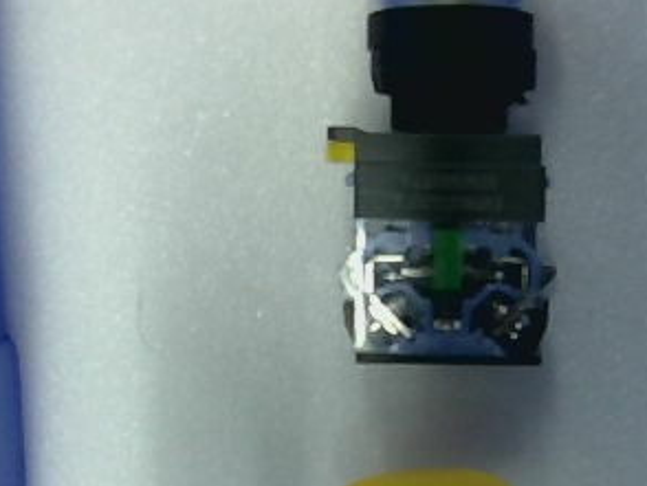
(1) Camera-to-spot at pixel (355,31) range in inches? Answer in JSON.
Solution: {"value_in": 8.1}
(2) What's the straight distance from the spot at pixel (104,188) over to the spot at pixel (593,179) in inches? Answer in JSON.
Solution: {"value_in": 3.8}
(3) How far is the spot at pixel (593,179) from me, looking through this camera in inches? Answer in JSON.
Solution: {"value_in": 7.9}
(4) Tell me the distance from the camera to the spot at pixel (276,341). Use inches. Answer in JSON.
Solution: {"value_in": 8.2}
